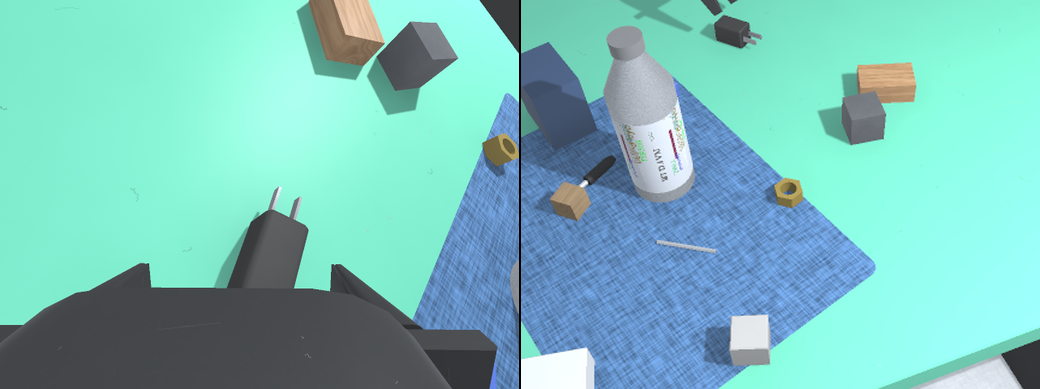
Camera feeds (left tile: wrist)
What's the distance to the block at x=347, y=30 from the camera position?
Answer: 8.2 in
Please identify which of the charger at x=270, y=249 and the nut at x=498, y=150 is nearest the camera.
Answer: the charger
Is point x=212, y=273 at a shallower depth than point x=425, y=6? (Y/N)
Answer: Y
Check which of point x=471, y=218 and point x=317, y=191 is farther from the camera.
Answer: point x=471, y=218
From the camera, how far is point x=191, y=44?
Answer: 7.1 in
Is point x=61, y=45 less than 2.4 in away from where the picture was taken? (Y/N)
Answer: N
